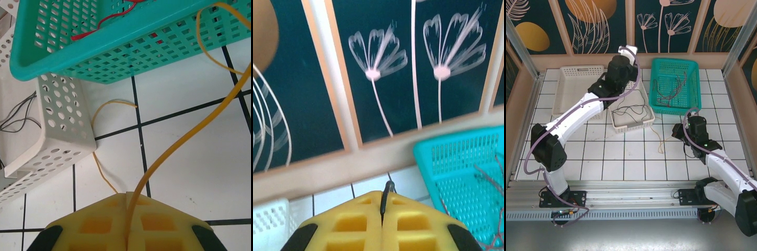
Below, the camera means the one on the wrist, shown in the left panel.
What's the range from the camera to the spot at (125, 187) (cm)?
about 21.6 cm
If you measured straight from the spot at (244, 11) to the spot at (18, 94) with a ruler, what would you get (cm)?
about 36.6 cm
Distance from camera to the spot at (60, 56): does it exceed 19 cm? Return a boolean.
false
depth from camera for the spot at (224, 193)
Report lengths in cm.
about 16.7 cm
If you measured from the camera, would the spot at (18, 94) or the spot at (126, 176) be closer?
the spot at (126, 176)
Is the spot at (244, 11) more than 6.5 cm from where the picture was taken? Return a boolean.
true
